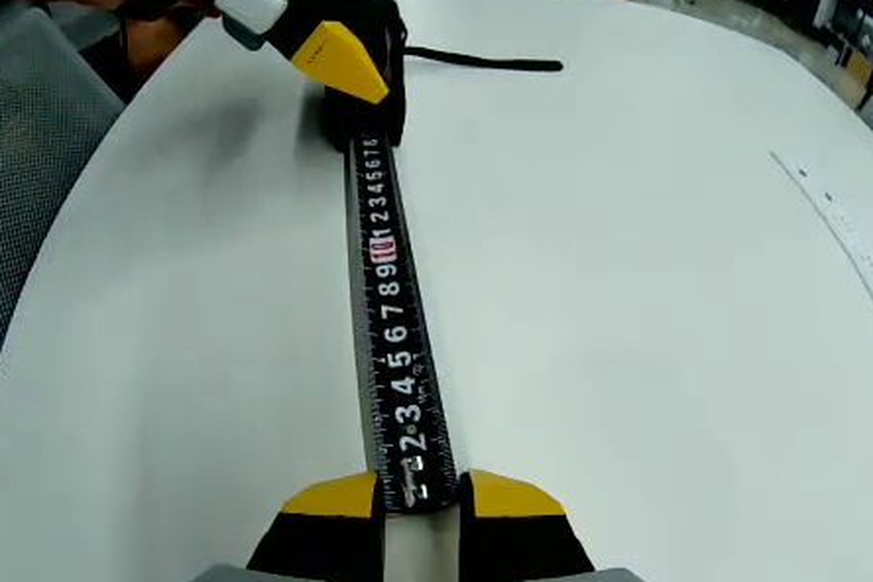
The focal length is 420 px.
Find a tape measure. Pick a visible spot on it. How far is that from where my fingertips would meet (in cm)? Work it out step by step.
Where the fingertips would meet: pixel (437, 460), depth ≈ 12.5 cm
Tape measure: pixel (415, 470), depth ≈ 11.1 cm
Forward = object depth - fingertip depth = 11.1 - 12.5 = -1.4 cm
Right of the fingertips ≈ -0.7 cm
Down from the fingertips ≈ -0.3 cm
Distance = sqrt(forward^2 + right^2 + down^2) = sqrt((-1.4)^2 + (-0.7)^2 + (-0.3)^2) = 1.6 cm
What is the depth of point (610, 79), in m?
0.316
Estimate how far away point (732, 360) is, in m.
0.155
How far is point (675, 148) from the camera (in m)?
0.255
